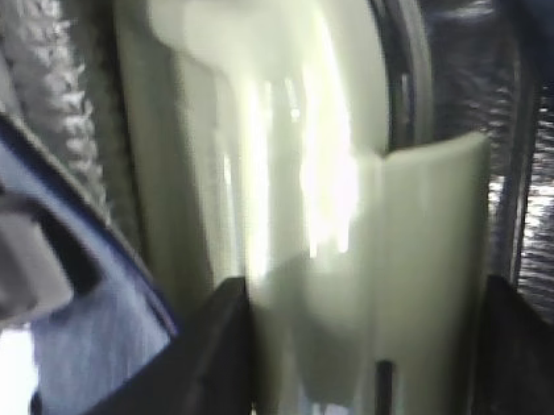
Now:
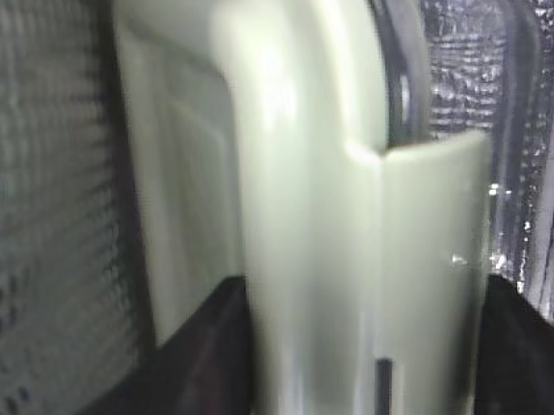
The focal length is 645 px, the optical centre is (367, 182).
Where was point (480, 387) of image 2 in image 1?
on the gripper
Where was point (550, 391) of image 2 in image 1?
on the gripper
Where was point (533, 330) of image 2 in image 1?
on the gripper
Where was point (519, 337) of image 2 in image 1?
on the gripper
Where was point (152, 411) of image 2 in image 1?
on the gripper
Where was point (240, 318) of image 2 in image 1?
on the gripper
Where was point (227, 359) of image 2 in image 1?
on the gripper
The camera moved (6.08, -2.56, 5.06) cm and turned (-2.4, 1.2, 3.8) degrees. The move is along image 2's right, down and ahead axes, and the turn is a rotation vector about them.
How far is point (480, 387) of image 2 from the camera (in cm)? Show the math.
Match in image 1: it moves with the camera, so can't triangulate
Depth ≈ 11.7 cm
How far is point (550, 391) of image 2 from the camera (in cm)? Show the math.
Match in image 1: it moves with the camera, so can't triangulate
Depth ≈ 8.2 cm
